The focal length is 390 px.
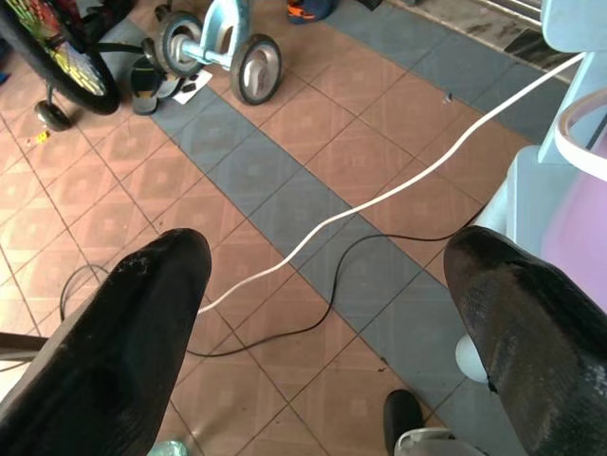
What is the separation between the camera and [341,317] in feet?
2.686

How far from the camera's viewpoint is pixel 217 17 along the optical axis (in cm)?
103.1

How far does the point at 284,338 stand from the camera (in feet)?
2.733

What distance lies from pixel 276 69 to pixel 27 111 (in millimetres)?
918

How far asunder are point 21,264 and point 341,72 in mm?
1048

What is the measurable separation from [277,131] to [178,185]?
304 millimetres

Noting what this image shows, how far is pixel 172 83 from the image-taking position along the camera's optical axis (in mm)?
1162

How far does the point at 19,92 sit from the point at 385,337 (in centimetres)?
147.8

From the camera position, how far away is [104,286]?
6.8 cm

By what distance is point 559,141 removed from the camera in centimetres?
25.6

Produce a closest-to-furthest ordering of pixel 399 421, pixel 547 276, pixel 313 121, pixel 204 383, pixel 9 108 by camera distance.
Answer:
pixel 547 276, pixel 399 421, pixel 204 383, pixel 313 121, pixel 9 108

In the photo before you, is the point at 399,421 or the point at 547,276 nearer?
the point at 547,276

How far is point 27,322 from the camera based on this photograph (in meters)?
1.011

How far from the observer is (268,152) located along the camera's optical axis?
1011 mm

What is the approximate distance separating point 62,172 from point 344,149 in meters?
0.866

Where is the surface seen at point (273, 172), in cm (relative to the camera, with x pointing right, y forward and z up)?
(-8.3, 98.6, 13.8)

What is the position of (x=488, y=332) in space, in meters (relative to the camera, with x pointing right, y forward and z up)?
(0.038, 0.079, -0.022)

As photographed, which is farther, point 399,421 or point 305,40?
point 305,40

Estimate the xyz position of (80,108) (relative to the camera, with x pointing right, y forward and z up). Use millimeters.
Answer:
(-735, 1245, 382)

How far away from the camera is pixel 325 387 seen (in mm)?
778

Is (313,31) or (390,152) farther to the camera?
(313,31)

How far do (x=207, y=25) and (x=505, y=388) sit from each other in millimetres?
1167

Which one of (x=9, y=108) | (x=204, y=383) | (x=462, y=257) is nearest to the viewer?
(x=462, y=257)
